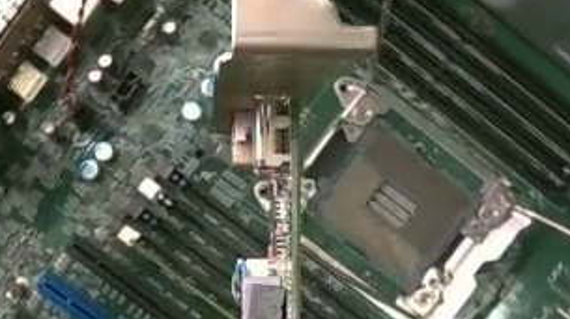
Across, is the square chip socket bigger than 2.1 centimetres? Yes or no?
Yes
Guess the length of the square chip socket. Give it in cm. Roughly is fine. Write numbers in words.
Seven centimetres
